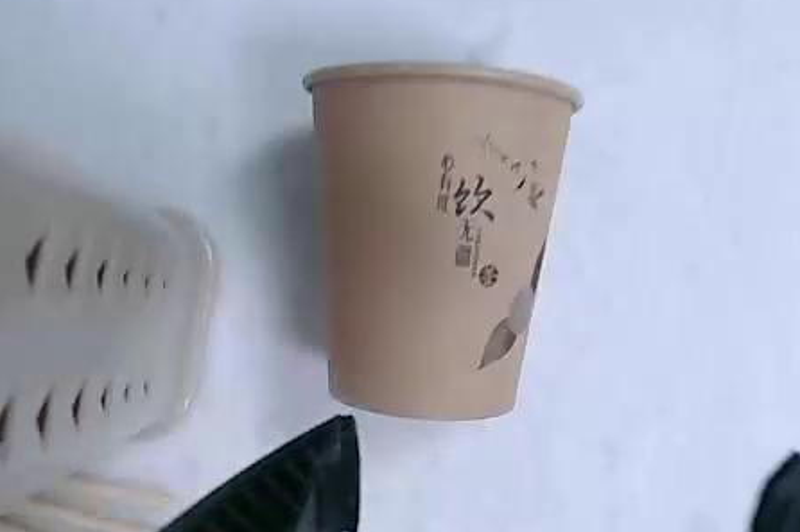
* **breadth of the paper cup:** 5.8 centimeters.
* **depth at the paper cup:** 19.5 centimeters.
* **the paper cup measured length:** 8.5 centimeters.
